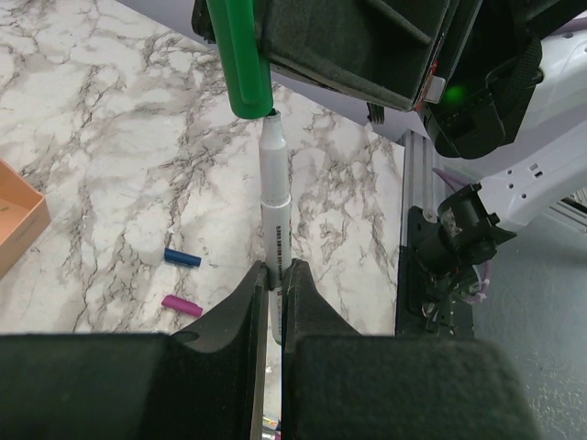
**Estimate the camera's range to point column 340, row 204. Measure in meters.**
0.555 m

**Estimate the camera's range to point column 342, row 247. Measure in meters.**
0.510 m

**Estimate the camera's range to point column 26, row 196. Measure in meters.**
0.350 m

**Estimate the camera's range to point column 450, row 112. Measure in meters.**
0.232 m

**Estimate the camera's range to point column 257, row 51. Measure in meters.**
0.078 m

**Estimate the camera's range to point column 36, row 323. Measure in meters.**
0.323 m

